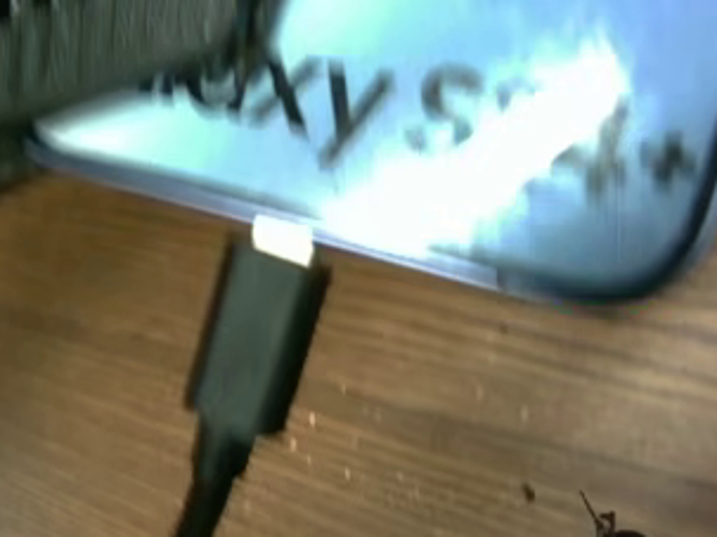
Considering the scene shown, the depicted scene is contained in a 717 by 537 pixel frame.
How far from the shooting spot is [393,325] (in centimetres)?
22.9

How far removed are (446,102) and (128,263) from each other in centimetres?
22.3

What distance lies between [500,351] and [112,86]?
0.518 feet

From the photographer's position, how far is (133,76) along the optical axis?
0.075 meters

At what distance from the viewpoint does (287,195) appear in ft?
0.255

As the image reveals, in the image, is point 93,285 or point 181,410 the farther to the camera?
point 93,285

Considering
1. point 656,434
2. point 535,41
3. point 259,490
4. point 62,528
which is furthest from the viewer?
point 62,528

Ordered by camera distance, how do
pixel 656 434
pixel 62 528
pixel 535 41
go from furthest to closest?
1. pixel 62 528
2. pixel 656 434
3. pixel 535 41

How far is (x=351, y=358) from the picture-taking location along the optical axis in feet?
0.767

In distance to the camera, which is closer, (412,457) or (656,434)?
(656,434)

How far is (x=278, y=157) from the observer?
78 millimetres

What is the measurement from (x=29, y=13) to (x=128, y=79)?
0.039 ft

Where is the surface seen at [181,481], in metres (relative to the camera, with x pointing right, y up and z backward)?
(-0.061, -0.073, -0.255)

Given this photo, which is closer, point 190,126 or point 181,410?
point 190,126

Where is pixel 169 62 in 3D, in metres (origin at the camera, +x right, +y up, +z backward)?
(-0.019, 0.020, -0.074)

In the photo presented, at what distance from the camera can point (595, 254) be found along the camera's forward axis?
7.5cm

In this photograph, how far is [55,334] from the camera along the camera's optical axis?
0.290 m

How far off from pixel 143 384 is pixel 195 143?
205mm

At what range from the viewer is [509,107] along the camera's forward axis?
0.245ft

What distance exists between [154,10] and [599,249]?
0.047m

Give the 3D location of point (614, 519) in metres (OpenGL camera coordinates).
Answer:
(0.061, -0.061, -0.198)

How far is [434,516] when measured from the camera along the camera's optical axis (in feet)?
0.712

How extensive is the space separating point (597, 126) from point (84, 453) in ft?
0.828
